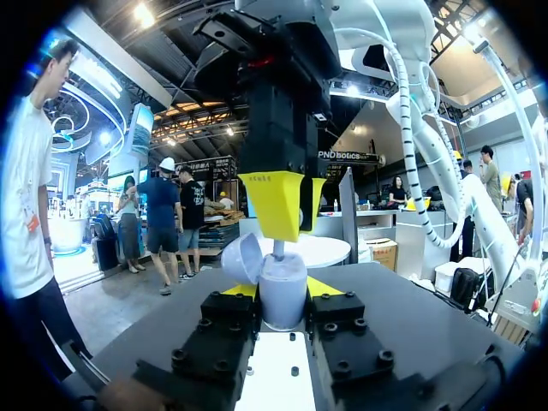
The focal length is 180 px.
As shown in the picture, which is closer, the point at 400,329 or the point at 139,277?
the point at 400,329

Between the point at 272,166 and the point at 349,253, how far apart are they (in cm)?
106.6

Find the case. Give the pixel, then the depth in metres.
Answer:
(282, 288), 0.084 metres

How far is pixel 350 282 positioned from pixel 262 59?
1.764 feet

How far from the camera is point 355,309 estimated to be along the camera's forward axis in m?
0.069

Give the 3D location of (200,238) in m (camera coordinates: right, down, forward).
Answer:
(-1.424, 0.504, 2.899)

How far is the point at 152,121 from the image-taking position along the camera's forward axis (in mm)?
2757

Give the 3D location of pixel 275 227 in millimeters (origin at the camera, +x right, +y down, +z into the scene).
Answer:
(-4, 9, 91)

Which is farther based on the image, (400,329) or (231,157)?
(231,157)

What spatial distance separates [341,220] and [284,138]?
4.632ft

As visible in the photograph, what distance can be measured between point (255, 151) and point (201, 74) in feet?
0.303

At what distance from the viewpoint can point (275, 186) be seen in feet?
0.250

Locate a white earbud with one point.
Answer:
[277, 248]

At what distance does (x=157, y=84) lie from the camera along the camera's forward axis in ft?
8.105

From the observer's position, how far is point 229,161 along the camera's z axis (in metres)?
5.821

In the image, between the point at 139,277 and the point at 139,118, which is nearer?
the point at 139,277

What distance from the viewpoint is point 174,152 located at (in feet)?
18.459

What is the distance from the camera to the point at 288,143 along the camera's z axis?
0.072 metres

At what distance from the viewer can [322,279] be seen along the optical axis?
1.709ft
